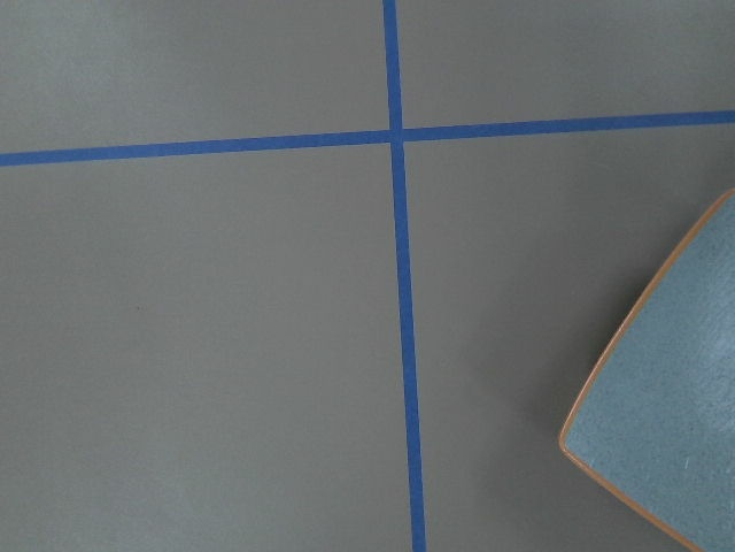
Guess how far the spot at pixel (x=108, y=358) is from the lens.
42 centimeters
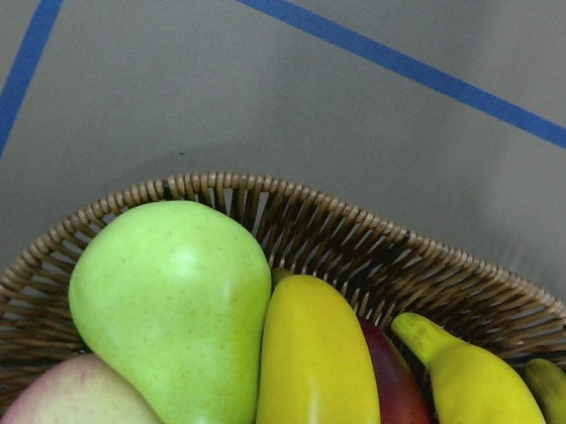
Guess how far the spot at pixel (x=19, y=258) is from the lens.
18 centimeters
